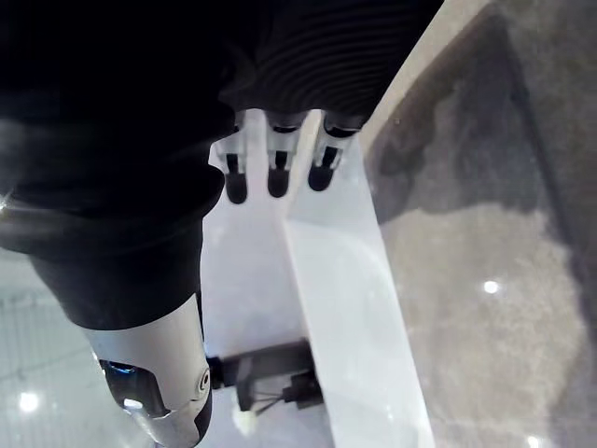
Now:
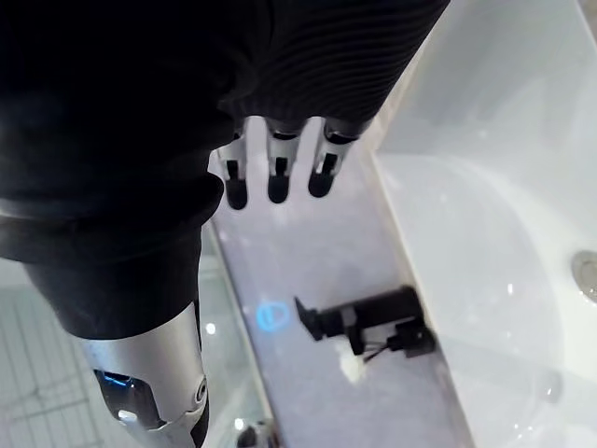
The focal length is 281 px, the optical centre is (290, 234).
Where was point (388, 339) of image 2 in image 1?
[283, 390]
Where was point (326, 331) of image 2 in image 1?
[223, 381]
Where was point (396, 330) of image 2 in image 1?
[291, 382]
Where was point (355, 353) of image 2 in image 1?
[242, 409]
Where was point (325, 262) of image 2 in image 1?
[232, 308]
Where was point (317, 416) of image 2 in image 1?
out of view
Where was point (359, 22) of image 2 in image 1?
on the gripper
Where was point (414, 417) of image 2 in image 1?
out of view
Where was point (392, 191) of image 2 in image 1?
[296, 251]
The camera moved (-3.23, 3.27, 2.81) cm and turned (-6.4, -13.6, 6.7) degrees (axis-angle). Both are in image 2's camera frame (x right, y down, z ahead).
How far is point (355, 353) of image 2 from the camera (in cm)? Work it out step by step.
Same point in image 1: (242, 409)
Lens distortion: small
Corrected for the turn = (242, 409) rotated by (6.4, 13.6, -6.7) degrees = (328, 368)
Disparity in x = 328 - 355 = -27 px
Pixels from centre = 328 - 290 = 38 px
Depth = (focal length * move right - pixels from centre * move ahead) / disparity = (281 * (-3.23) - 38 * 2.81) / (-27) = (-907.63 - 106.78) / (-27) = -1014.41 / (-27) = 37.6 cm
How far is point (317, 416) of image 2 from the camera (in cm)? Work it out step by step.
Same point in image 1: out of view, so can't triangulate
Estimated depth: about 53.9 cm
